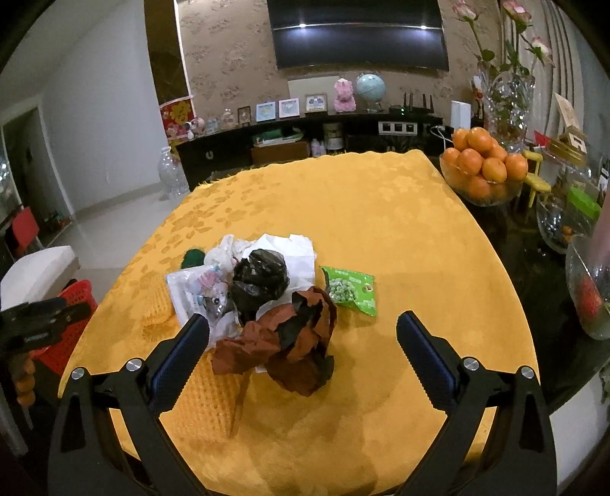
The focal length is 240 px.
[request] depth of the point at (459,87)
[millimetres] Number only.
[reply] 1188
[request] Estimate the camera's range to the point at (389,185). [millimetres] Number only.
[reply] 430
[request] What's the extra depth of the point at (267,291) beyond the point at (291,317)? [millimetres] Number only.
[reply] 43
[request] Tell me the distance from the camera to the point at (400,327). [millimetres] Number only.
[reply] 104
